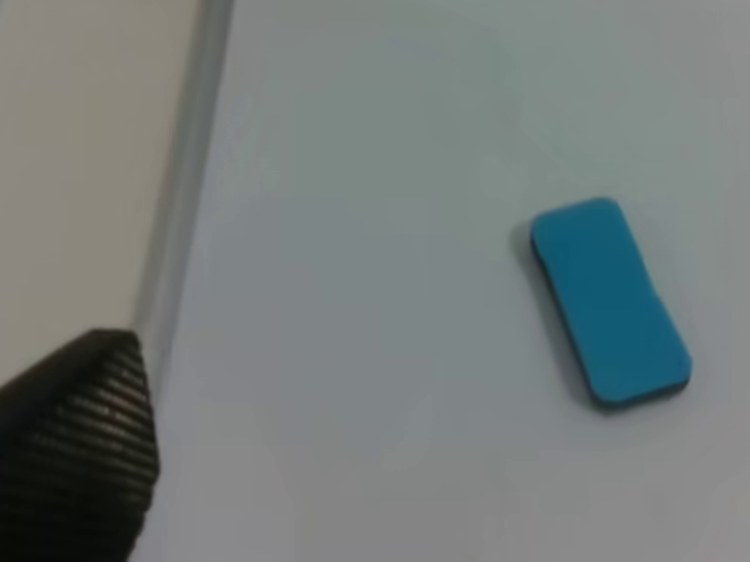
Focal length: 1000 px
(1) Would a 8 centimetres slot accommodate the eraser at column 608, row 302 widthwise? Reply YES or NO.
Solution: YES
